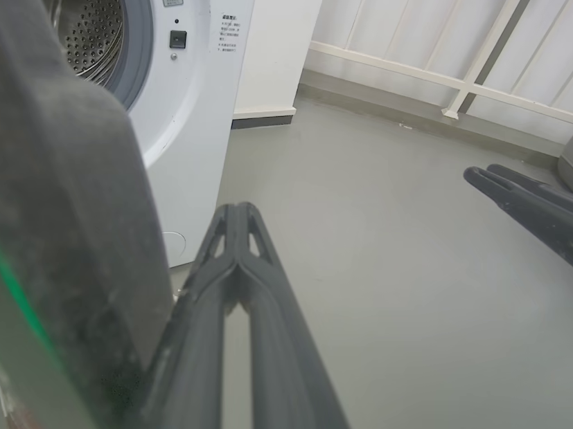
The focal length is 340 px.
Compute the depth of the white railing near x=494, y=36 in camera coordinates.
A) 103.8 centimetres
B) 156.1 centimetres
B
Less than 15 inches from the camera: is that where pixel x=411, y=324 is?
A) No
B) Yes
A
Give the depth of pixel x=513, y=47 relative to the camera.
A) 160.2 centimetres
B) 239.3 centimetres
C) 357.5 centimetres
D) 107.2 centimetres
A
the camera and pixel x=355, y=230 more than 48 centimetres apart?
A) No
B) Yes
B
